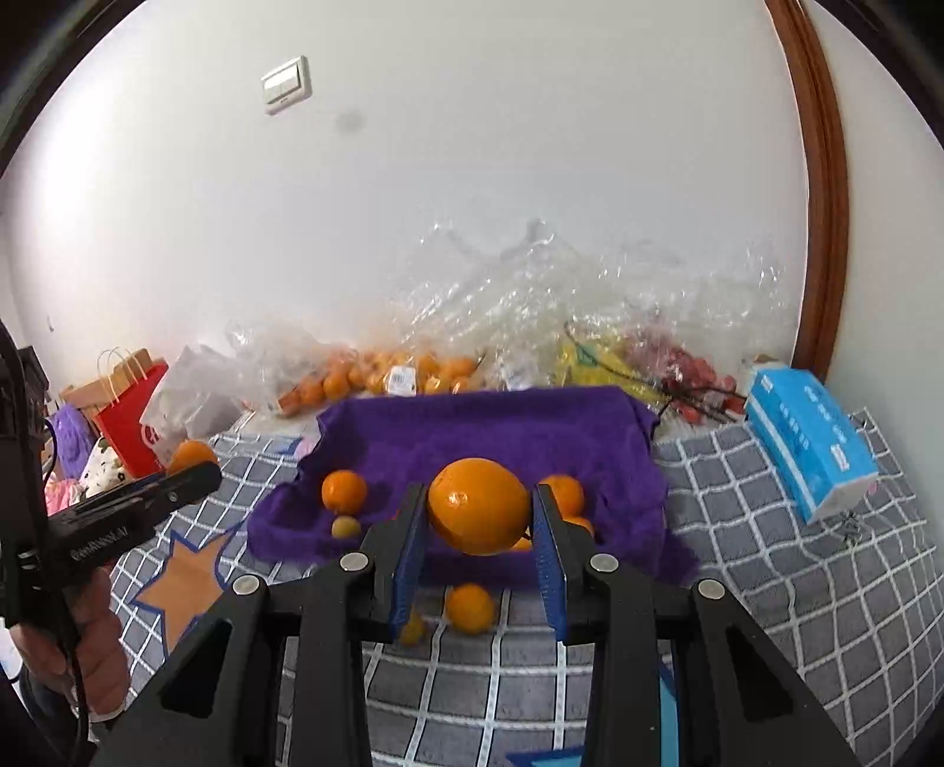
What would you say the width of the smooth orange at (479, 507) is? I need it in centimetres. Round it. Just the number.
3
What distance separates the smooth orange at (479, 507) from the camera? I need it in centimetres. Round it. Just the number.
10
